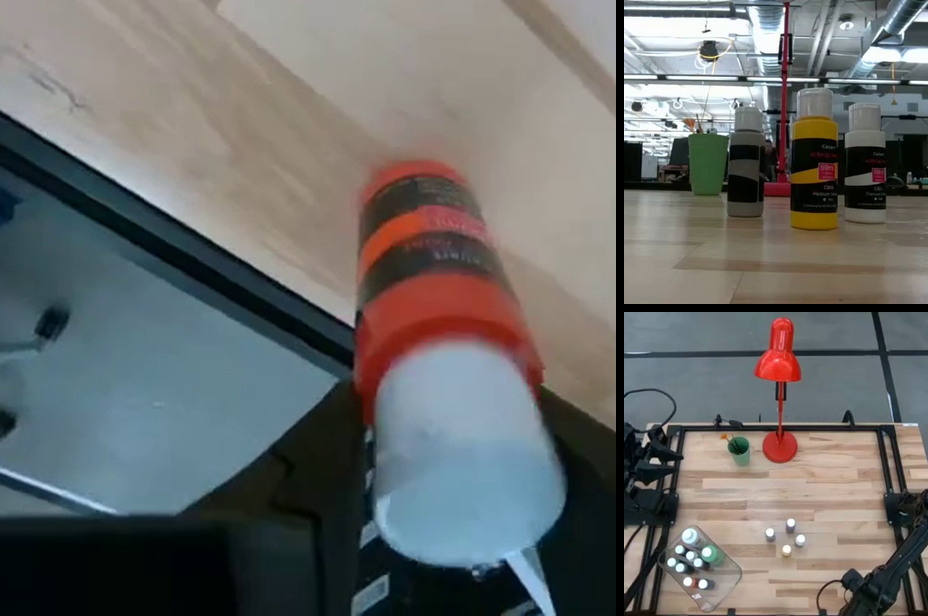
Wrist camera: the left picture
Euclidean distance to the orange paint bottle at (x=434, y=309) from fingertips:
1 inch
